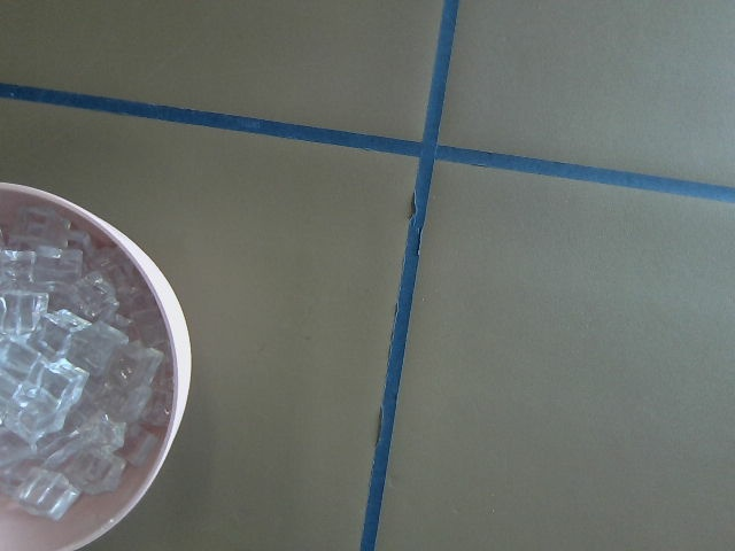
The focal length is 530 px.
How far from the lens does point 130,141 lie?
36.6 cm

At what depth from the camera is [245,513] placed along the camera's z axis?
0.38m

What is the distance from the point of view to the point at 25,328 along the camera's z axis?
31.1cm

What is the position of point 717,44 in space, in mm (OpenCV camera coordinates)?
(236, -156, 358)

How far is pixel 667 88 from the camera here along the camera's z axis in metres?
0.36

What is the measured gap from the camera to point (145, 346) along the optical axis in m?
0.32

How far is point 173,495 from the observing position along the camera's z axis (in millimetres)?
375

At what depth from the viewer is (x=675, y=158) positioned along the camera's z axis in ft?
1.19

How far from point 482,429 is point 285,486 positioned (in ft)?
0.47

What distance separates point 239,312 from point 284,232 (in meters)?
0.06

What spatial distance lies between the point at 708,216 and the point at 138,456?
1.316ft

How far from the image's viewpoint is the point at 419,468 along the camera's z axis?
0.37m

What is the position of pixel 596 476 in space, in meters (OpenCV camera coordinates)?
(0.159, 0.142, 0.370)

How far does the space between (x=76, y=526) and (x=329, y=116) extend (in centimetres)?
29.4

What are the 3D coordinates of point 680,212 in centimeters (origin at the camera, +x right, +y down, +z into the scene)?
(21.3, -4.2, 36.3)

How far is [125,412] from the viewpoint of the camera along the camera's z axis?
0.32 m

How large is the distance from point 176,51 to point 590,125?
0.944 feet

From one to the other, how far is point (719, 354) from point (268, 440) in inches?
12.56
